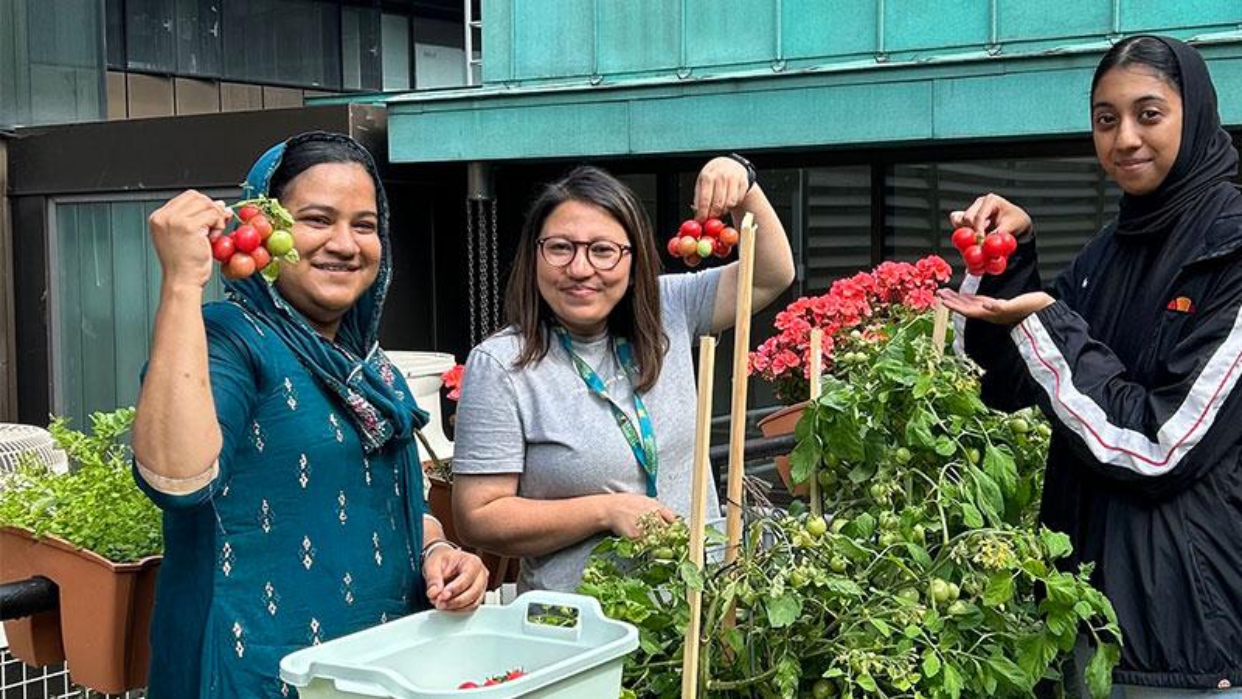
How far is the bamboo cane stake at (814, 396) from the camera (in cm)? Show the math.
Edges: (816, 327), (815, 514)
True size ≈ 32.9 cm
Size in the image = √((816 - 815)² + (514 - 327)²) = 187 px
Focal length ≈ 1420 px
Distance from the camera = focal length · true size / size in the image = 1420 · 32.9 / 187 = 249.8 cm
